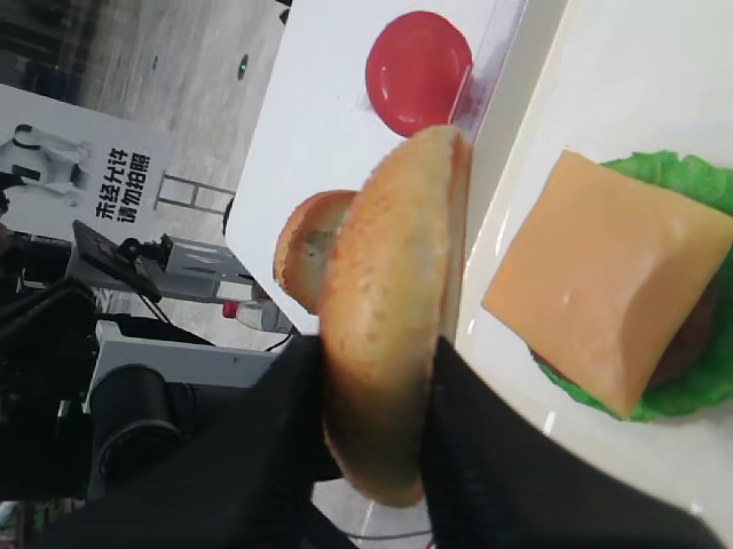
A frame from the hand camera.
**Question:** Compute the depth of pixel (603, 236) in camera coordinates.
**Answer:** 23.3 cm.

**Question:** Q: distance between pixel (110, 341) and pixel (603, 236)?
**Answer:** 84.5 cm.

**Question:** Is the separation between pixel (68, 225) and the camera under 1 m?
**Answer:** No.

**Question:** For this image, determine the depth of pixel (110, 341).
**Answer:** 89.3 cm.

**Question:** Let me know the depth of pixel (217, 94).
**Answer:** 374.6 cm.

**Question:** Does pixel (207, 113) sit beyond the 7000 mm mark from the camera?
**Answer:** No.

